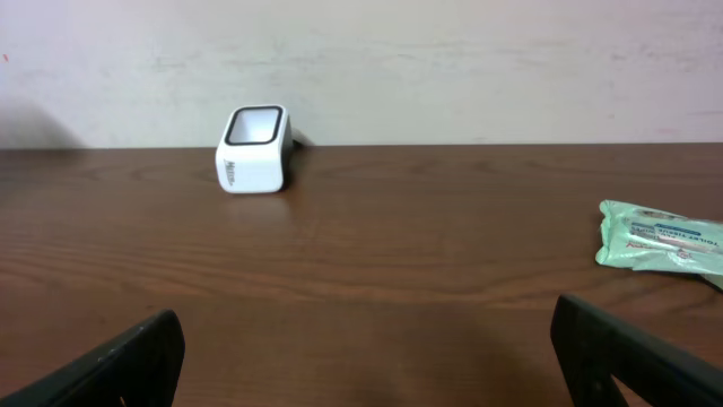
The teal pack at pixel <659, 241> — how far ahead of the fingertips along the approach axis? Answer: ~8.2 in
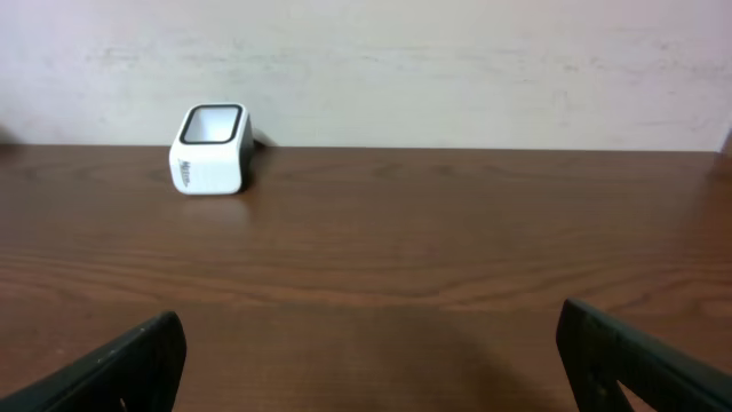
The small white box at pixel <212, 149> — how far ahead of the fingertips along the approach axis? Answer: ~14.5 in
